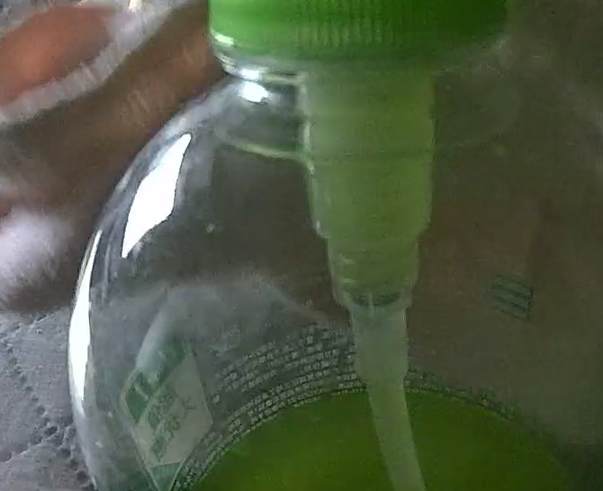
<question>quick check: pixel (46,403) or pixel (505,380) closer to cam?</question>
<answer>pixel (505,380)</answer>
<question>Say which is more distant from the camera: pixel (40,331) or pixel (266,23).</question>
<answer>pixel (40,331)</answer>
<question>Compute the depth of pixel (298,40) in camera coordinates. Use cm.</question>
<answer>6.2</answer>
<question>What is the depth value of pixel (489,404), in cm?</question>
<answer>7.6</answer>
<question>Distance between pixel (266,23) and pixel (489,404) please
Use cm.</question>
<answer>4.9</answer>
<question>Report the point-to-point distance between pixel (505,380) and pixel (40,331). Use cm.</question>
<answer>17.9</answer>
